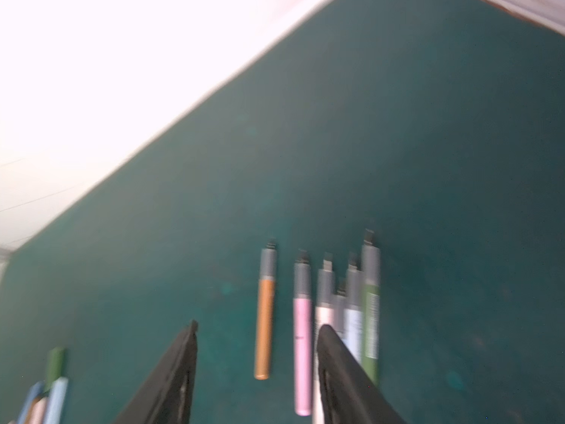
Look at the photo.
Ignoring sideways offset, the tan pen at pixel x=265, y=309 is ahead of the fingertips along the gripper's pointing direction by 113 mm.
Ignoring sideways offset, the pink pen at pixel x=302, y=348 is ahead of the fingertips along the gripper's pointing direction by 75 mm.
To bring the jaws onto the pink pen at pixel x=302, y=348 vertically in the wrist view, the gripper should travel 119 mm down.
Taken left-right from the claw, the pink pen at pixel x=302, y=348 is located 40 mm right.
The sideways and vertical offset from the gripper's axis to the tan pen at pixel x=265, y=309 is 11 mm right and 118 mm down.
